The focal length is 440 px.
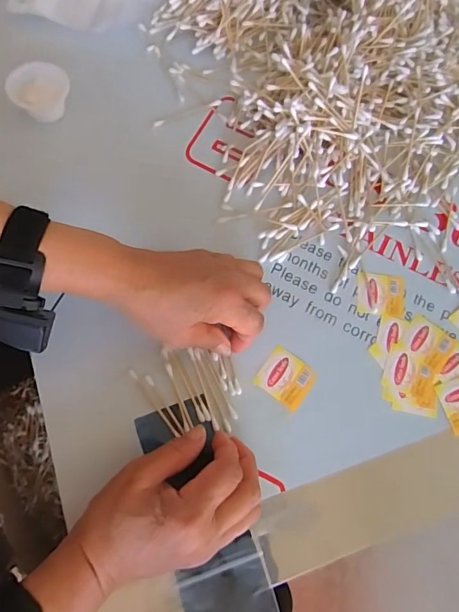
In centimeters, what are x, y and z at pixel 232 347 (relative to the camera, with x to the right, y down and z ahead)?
(0.2, 3.4, 35.5)

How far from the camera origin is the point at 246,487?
0.978 ft

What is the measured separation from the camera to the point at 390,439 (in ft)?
1.183

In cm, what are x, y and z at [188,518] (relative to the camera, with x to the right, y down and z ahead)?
(-2.5, 12.9, 26.5)

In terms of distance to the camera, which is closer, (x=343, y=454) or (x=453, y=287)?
(x=343, y=454)

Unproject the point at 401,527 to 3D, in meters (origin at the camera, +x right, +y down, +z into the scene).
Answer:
(0.131, 0.168, 0.332)

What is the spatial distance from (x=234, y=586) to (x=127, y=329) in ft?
0.681

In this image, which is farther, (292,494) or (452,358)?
(452,358)

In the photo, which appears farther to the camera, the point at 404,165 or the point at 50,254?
the point at 404,165

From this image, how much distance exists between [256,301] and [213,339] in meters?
0.045

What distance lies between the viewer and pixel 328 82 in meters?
0.411

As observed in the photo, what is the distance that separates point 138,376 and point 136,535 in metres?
0.120

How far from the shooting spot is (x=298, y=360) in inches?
14.72

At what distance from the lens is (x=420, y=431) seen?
1.196 ft

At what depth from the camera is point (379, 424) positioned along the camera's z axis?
36.3cm

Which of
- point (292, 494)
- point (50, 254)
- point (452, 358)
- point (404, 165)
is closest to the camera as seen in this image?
point (50, 254)

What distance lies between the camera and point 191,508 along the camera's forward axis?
0.881 feet

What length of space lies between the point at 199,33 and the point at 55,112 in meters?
0.174

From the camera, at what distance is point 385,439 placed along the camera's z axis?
360mm

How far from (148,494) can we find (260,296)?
163mm

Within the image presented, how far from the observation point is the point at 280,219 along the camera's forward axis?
0.404 m

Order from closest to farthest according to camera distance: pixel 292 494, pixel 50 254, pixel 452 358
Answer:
pixel 50 254
pixel 292 494
pixel 452 358

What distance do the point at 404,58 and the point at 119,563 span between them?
0.506 metres
